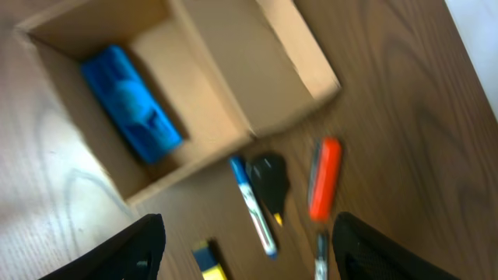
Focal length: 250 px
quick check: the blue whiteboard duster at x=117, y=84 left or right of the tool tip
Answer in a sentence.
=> I'm going with left.
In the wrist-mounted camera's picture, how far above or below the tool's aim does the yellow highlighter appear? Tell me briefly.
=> 20.9 centimetres down in the tool frame.
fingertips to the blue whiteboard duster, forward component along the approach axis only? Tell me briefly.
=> Roughly 23.1 centimetres ahead of the tips.
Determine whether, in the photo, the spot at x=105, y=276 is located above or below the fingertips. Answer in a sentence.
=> In the photo, the spot at x=105, y=276 is below the fingertips.
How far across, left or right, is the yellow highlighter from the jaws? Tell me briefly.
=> 4.7 centimetres to the left, approximately.
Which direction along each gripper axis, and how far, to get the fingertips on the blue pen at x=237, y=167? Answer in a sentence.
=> The gripper should go 1.3 centimetres to the left, 9.9 centimetres down and 21.1 centimetres forward.
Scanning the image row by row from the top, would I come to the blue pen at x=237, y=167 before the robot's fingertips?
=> Yes.
